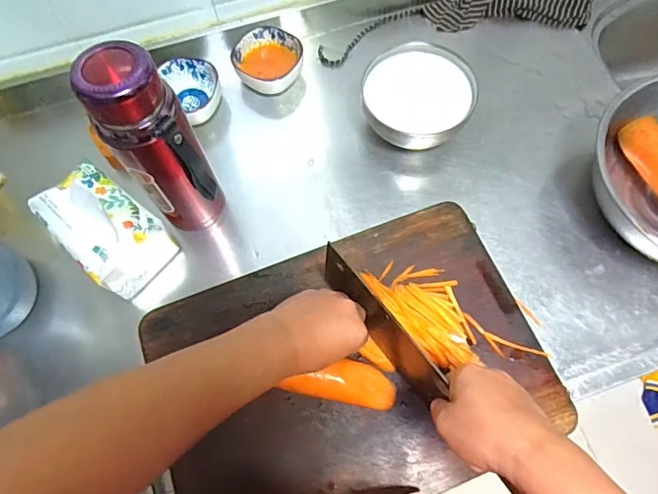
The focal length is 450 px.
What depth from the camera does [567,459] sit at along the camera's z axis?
0.928 feet

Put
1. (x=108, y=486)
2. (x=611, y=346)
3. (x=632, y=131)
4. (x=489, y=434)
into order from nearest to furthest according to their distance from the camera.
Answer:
(x=108, y=486) < (x=489, y=434) < (x=611, y=346) < (x=632, y=131)

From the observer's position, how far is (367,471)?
0.442m

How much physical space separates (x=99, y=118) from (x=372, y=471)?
0.411 metres

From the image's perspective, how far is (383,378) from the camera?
451 mm

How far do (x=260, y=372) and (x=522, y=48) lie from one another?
61.4 cm

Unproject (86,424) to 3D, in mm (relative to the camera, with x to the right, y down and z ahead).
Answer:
(-137, 100, 256)

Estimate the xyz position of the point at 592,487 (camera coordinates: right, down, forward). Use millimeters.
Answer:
(157, 143, 270)

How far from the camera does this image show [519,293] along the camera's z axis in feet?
1.778

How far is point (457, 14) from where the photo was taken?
70.1 cm

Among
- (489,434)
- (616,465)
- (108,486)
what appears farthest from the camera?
(616,465)

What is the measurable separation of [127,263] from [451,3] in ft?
1.982

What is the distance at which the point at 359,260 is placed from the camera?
52.5cm

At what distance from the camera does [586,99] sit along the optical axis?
0.642 metres

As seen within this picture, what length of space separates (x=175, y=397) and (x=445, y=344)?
11.00 inches

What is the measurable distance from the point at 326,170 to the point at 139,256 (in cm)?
25.5

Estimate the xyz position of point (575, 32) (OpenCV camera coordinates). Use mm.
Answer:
(382, -331, 704)

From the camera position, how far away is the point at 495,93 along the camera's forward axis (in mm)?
646

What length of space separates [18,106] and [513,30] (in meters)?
0.786

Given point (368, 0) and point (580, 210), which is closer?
point (580, 210)

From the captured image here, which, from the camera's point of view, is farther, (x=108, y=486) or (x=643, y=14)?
(x=643, y=14)

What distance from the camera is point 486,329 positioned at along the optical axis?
1.631 feet

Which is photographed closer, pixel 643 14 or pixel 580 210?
pixel 580 210
